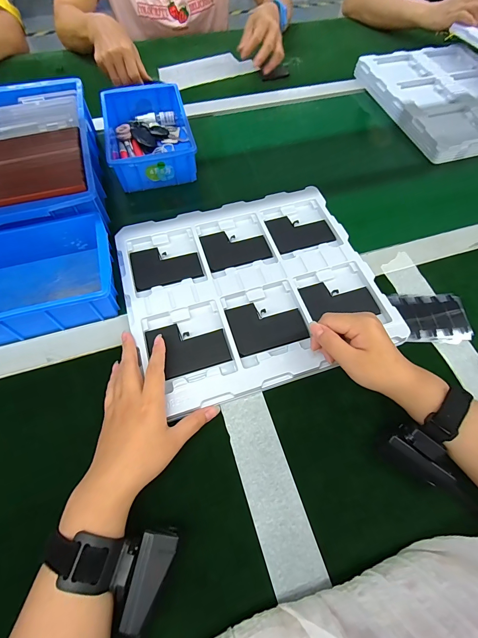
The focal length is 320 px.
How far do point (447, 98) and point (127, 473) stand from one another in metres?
0.872

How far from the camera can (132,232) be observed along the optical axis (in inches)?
17.99

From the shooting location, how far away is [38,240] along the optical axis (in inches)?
17.04

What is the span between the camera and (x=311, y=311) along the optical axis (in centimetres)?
39.5

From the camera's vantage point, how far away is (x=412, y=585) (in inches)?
9.43

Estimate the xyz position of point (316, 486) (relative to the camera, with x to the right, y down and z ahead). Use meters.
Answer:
(0.080, 0.172, 0.328)

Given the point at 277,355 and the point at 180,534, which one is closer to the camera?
the point at 180,534

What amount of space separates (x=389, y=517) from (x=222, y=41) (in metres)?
1.017

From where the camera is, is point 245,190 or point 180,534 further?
point 245,190

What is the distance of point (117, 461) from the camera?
0.289 metres

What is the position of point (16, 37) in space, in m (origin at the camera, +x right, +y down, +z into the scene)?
(-0.535, -0.679, 0.750)

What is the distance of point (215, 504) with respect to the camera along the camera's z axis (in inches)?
12.58

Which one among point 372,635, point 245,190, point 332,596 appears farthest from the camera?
point 245,190

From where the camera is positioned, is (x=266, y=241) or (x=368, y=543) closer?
(x=368, y=543)

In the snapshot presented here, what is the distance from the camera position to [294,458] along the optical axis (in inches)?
13.35

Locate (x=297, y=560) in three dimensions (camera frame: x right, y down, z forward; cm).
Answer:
(5.6, 22.6, 30.1)

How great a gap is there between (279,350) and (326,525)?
7.10 inches

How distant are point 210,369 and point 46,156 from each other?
38.8 centimetres

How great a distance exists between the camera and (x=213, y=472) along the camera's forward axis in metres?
0.330

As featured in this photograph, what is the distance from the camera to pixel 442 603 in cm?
21.9

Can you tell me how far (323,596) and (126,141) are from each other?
67.4cm

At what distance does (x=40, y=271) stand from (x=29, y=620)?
1.217 feet

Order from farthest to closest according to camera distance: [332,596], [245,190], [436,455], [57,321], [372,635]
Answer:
1. [245,190]
2. [57,321]
3. [436,455]
4. [332,596]
5. [372,635]
